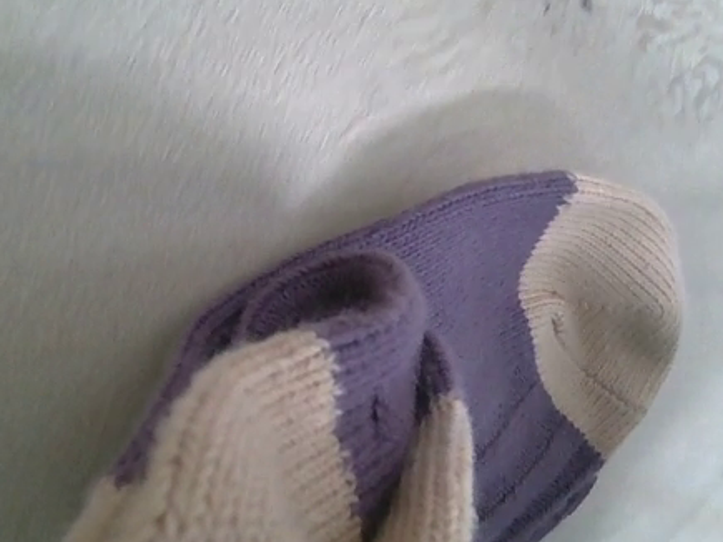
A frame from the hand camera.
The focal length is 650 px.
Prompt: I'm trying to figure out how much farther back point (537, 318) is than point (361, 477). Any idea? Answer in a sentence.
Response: Point (537, 318) sits 8 cm further back.

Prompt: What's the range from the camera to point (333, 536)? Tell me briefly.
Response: Looks like 7 cm.

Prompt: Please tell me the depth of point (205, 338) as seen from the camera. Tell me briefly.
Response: Looks like 9 cm.

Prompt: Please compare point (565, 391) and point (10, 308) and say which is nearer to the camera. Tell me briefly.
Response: Point (10, 308), it seems.

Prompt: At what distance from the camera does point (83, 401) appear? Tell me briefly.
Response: About 9 cm from the camera.

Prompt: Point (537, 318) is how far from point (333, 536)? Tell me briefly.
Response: approx 9 cm

